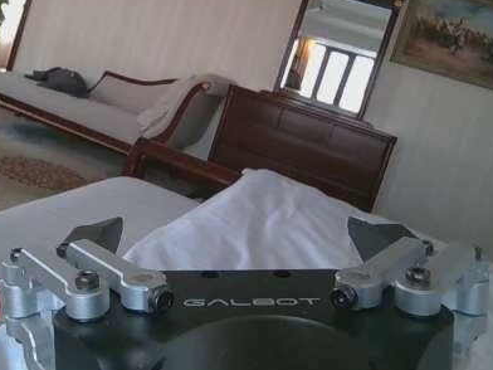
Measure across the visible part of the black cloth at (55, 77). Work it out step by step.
Actual size ≈ 46.2 cm
Endpoints: (33, 71), (87, 87)
Size in the image = √((87 − 33)² + (87 − 71)²) = 56 px
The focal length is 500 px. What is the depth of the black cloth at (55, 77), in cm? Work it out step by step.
Distance = focal length × actual size / size in the image = 500 × 46.2 / 56 = 412.5 cm
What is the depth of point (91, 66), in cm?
418.4
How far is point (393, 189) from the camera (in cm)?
352.4
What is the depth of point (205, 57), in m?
3.913
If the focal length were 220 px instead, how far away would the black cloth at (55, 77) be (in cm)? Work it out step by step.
Distance = focal length × actual size / size in the image = 220 × 46.2 / 56 = 181.5 cm
